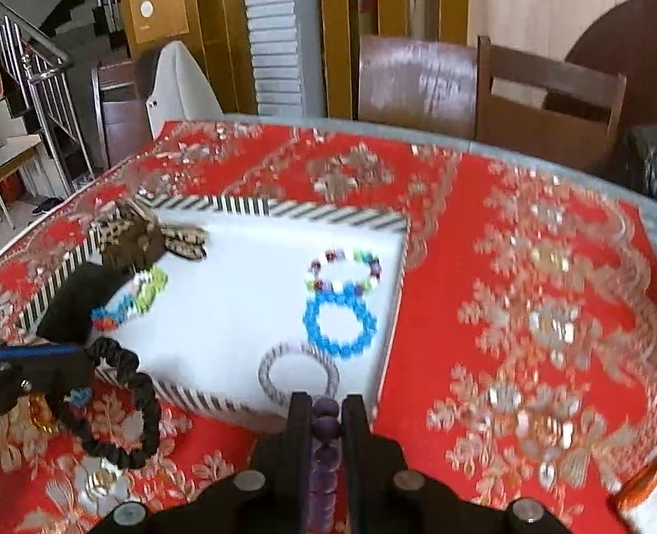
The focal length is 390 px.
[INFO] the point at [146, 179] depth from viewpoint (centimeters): 56
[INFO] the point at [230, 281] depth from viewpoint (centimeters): 35
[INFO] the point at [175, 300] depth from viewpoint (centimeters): 34
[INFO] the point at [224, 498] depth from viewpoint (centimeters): 7
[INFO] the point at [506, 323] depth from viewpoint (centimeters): 30
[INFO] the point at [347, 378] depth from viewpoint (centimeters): 27
